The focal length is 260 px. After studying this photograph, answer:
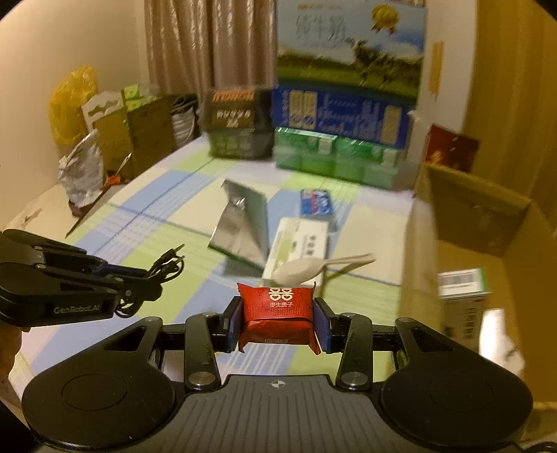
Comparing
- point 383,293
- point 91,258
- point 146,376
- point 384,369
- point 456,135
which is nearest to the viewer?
point 146,376

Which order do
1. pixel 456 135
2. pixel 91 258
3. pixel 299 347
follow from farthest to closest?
1. pixel 456 135
2. pixel 299 347
3. pixel 91 258

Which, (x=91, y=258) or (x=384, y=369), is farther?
(x=384, y=369)

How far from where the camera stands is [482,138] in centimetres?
49.2

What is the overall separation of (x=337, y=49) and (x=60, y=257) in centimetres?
49.8

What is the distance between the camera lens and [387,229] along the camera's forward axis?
1.356ft

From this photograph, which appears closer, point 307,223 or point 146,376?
point 146,376

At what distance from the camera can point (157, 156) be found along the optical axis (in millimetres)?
1270

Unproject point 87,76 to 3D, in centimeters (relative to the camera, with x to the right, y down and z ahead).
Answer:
(-113.0, -98.5, 99.9)

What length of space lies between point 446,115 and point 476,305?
30.34 inches

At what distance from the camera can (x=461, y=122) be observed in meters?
0.51

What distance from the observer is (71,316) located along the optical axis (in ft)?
0.38

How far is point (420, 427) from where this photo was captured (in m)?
0.04

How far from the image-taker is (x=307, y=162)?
1.754 feet

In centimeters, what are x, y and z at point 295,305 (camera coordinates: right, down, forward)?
(0.9, 3.3, 13.2)

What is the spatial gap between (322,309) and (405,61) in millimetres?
446

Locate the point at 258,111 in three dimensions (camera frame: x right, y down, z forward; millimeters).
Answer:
(-41, -287, 524)

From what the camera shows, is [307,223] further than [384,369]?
Yes

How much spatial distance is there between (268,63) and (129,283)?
1.55 m

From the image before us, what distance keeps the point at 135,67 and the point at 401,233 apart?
7.022ft

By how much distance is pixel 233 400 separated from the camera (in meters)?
0.05

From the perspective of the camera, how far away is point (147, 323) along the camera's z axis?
0.08 meters

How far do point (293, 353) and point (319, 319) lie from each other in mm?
167
